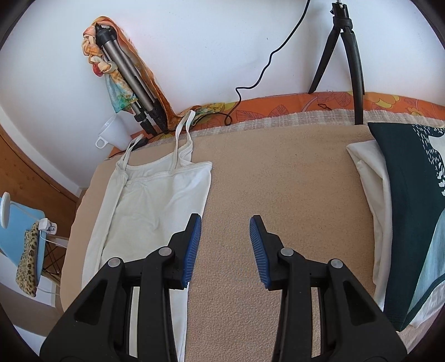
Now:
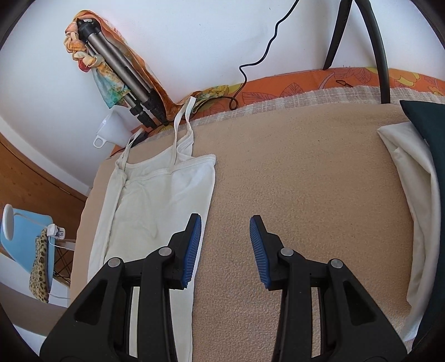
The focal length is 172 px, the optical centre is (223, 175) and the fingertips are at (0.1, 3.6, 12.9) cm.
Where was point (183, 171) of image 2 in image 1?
[184, 174]
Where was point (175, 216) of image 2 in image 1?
[176, 211]
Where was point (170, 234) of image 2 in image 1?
[170, 234]
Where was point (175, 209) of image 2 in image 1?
[176, 205]
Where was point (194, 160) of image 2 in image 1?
[193, 165]
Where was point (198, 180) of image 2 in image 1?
[196, 182]
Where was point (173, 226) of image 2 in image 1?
[174, 219]
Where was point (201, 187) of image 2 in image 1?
[199, 188]
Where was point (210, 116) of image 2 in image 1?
[207, 129]
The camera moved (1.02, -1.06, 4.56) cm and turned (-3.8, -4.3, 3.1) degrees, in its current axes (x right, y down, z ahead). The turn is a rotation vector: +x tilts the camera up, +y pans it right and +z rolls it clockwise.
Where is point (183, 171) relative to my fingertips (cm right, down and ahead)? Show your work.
Same point in image 1: (184, 174)
Lens distortion: small
Without the rotation = (184, 174) rotated by (3.8, 4.3, -3.1) degrees = (197, 164)
Disparity in x = 197 - 183 = 14 px
Pixels from centre = 197 - 223 = -26 px
Depth = (focal length · move right - pixels from centre · move ahead) / disparity = (172 · 1.02 - (-26) · 4.56) / 14 = (175.44 - (-118.56)) / 14 = 294 / 14 = 21.0 cm
Right of the camera ≈ -5.1 cm
Down from the camera ≈ -0.5 cm
Offset = (right, down, depth) - fingertips = (-5.1, -0.5, 21.0) - (0.1, 3.6, 12.9) = (-5.2, -4.1, 8.1) cm
Between the fingers? no
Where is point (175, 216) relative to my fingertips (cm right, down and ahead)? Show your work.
Same point in image 1: (176, 211)
Lens distortion: small
Without the rotation = (176, 211) rotated by (3.8, 4.3, -3.1) degrees = (192, 201)
Disparity in x = 192 - 175 = 17 px
Pixels from centre = 192 - 223 = -31 px
Depth = (focal length · move right - pixels from centre · move ahead) / disparity = (172 · 1.02 - (-31) · 4.56) / 17 = (175.44 - (-141.36)) / 17 = 316.8 / 17 = 18.6 cm
Right of the camera ≈ -5.5 cm
Down from the camera ≈ 4.7 cm
Offset = (right, down, depth) - fingertips = (-5.5, 4.7, 18.6) - (0.1, 3.6, 12.9) = (-5.6, 1.1, 5.7) cm
Between the fingers? no
